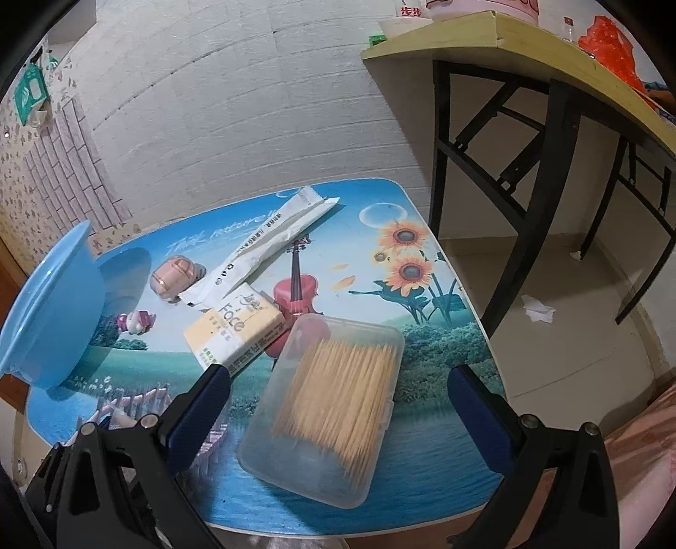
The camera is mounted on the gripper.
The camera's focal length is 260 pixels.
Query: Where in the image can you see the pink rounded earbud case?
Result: [173, 277]
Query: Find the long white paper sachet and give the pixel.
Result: [270, 241]
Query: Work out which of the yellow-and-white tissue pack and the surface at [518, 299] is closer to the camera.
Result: The yellow-and-white tissue pack, I think.
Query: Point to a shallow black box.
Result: I don't see the shallow black box anywhere in the frame.
